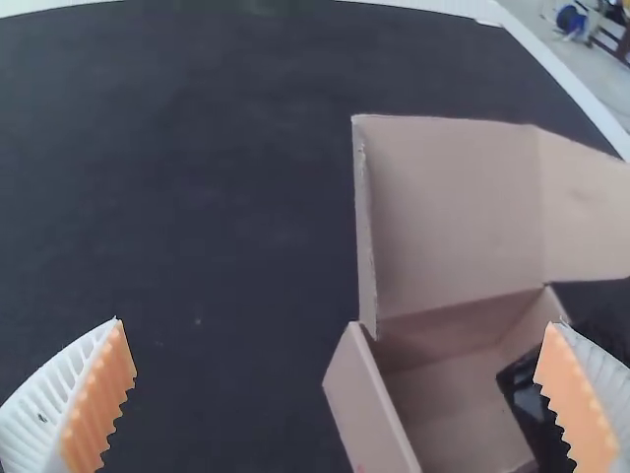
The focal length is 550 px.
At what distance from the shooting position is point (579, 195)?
0.367 m

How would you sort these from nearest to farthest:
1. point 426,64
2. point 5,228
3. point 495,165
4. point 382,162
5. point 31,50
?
point 382,162
point 495,165
point 5,228
point 31,50
point 426,64

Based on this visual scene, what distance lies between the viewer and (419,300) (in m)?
0.353

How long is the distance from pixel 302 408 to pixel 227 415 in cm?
5.6

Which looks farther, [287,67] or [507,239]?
[287,67]

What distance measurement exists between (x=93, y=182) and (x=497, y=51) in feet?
2.578

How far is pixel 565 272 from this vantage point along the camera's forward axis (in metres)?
0.383

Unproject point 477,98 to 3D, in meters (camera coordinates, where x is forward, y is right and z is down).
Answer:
(0.780, 0.211, -0.226)

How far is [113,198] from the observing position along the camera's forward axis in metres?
0.470

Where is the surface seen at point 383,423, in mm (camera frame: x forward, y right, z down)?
(306, 26, 104)

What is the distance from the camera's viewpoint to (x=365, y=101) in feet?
2.239

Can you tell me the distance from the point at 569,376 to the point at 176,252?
0.391 meters

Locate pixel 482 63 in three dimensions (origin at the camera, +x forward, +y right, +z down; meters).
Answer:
(0.882, 0.253, -0.322)

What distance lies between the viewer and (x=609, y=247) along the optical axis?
358 millimetres

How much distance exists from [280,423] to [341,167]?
30.0 centimetres

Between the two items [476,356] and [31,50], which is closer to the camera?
[476,356]

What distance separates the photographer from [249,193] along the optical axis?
51.8 centimetres

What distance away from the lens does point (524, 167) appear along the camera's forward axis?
37.4 centimetres

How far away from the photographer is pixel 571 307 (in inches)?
20.84

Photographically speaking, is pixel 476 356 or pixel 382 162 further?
pixel 476 356

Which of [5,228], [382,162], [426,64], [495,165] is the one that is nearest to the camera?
[382,162]

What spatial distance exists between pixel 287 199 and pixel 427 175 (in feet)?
0.694

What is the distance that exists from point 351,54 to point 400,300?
20.75 inches
